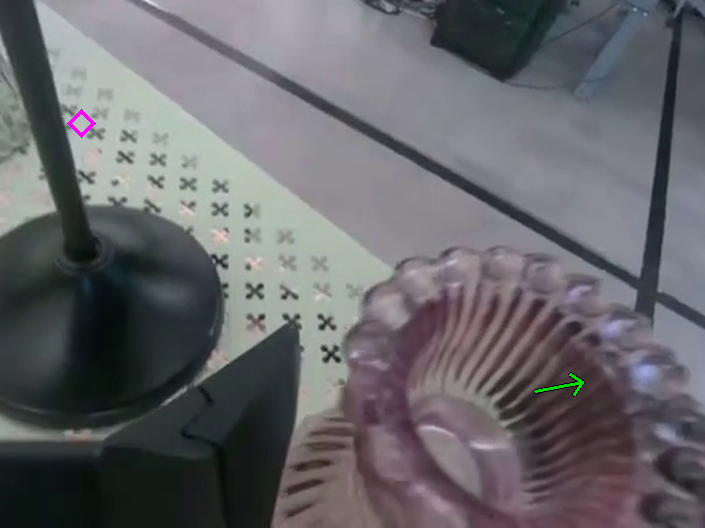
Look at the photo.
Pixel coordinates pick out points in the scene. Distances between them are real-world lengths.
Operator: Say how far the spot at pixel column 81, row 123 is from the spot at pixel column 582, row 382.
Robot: approximately 181 millimeters
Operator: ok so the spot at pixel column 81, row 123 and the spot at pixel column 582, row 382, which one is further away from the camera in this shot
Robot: the spot at pixel column 81, row 123
